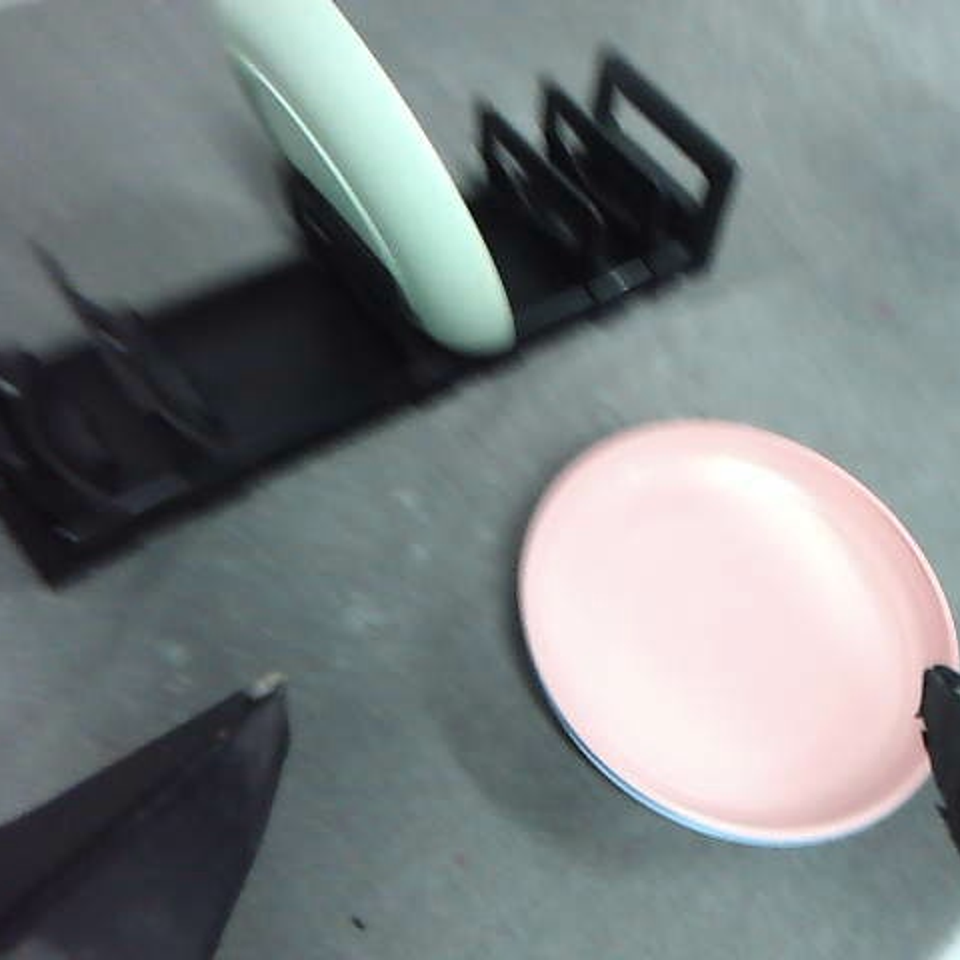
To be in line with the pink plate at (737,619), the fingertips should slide 6.1 centimeters to the right.
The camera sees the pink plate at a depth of 43.7 centimeters.
